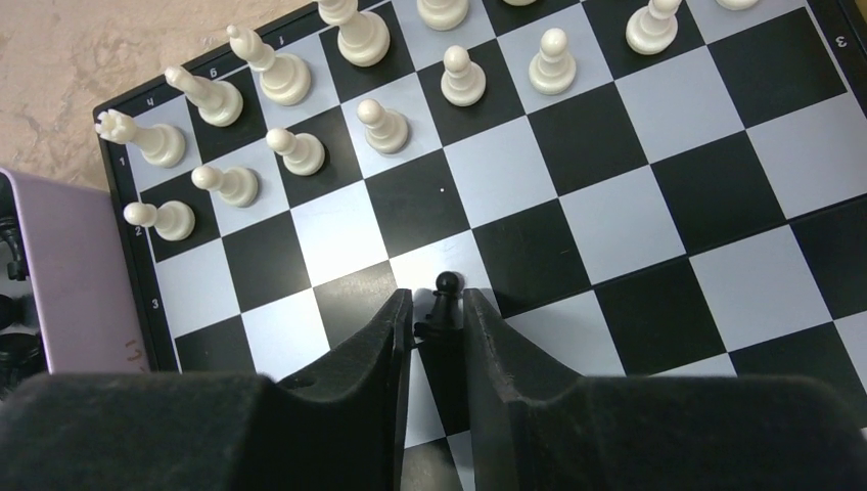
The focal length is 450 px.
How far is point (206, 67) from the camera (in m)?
0.183
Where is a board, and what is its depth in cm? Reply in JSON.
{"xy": [642, 202], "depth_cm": 14.6}
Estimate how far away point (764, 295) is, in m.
0.137
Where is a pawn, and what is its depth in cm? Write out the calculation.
Position in the image: (299, 147)
Endpoints: (290, 171), (298, 134)
Size in the image = √((298 - 290)² + (171 - 134)²) = 38 px
True size ≈ 1.4 cm
Distance = focal length × true size / size in the image = 450 × 1.4 / 38 = 16.6 cm
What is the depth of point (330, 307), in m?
0.163
